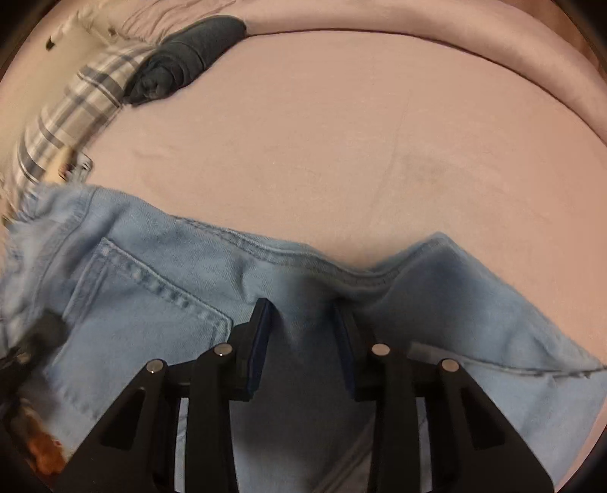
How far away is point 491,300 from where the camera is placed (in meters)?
0.096

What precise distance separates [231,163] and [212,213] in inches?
2.17

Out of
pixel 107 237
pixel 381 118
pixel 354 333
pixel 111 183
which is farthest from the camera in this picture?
pixel 111 183

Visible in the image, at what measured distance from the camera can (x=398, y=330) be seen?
0.108m

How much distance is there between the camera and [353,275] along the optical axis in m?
0.119

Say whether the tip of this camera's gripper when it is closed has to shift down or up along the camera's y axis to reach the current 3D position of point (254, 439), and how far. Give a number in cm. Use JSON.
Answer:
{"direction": "down", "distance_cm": 7.0}

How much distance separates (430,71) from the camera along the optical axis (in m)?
0.200

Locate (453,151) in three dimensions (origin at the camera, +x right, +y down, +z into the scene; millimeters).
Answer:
(129, -82, 161)

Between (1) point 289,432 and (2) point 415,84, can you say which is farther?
(2) point 415,84

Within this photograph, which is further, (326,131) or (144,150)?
(144,150)

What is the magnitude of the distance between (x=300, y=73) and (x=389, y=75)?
0.111m

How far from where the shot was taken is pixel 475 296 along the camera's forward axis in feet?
0.329

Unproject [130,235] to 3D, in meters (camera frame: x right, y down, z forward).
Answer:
(-0.128, -0.008, 0.139)

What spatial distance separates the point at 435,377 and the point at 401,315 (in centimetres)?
4.6

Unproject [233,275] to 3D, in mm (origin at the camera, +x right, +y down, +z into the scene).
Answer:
(-39, 16, 126)

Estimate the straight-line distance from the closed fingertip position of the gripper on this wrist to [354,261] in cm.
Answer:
4.6

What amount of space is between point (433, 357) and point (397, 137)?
171 mm

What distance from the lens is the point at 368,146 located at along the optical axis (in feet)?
0.586

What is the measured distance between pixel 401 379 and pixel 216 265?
0.111m

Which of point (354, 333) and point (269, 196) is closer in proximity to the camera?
point (354, 333)

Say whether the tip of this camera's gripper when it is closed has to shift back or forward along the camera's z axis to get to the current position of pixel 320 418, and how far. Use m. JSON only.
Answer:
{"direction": "back", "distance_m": 0.030}

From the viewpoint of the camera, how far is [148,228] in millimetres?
134

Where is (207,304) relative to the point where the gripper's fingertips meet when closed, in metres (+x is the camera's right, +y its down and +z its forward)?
(-0.059, -0.002, 0.000)

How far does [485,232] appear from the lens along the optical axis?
0.441 ft

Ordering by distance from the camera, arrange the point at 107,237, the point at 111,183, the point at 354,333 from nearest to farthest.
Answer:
the point at 354,333
the point at 107,237
the point at 111,183

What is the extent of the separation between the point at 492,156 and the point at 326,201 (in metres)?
0.164

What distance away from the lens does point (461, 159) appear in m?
0.157
